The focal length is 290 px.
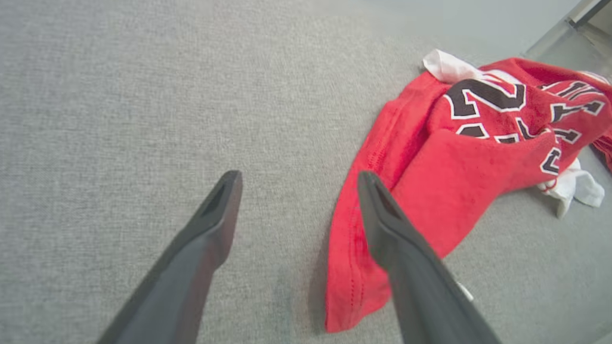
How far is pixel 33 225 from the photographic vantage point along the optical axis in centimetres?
12.8

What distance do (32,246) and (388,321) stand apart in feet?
0.641

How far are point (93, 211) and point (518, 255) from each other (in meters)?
0.316

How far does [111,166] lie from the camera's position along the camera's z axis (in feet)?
0.503

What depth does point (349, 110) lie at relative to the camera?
0.250m

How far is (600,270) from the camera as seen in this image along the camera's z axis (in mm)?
309

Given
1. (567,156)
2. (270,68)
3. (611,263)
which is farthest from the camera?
(611,263)

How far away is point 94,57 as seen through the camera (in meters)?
0.181

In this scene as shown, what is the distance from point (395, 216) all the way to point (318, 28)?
27.5 cm

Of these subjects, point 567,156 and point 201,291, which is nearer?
point 201,291

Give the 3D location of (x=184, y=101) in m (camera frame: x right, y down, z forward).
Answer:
(-0.082, -0.048, 0.191)

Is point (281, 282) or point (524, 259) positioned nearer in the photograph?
point (281, 282)

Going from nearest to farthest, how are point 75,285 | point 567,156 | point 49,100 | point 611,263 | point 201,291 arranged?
point 201,291 < point 75,285 < point 49,100 < point 567,156 < point 611,263

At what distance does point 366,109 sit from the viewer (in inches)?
10.20

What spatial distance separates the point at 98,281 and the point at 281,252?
93mm

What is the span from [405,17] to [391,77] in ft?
0.657

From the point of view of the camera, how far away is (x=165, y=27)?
0.721 ft

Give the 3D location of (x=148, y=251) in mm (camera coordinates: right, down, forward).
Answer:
(-80, 40, 143)

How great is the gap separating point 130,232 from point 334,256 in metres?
0.107

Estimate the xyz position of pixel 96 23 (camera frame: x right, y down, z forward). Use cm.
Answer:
(-15.3, -10.9, 19.6)

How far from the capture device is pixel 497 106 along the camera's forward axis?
10.00 inches

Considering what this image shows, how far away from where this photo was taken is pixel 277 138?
206mm

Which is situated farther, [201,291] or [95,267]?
[95,267]
